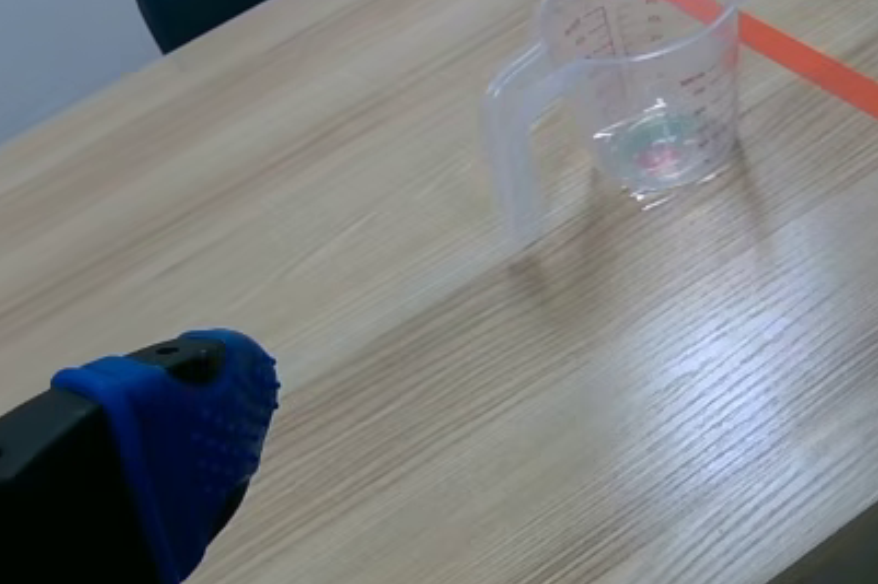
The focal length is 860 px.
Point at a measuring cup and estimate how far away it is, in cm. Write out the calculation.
Location: (644, 71)
Edges: (485, 130), (737, 36)
Size in pixels = √((737 - 485)² + (130 - 36)²) = 269 px
Actual size ≈ 11.5 cm
Distance = focal length × actual size / size in pixels = 860 × 11.5 / 269 = 36.8 cm
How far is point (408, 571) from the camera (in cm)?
32.8
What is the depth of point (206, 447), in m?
0.096
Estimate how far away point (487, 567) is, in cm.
32.0
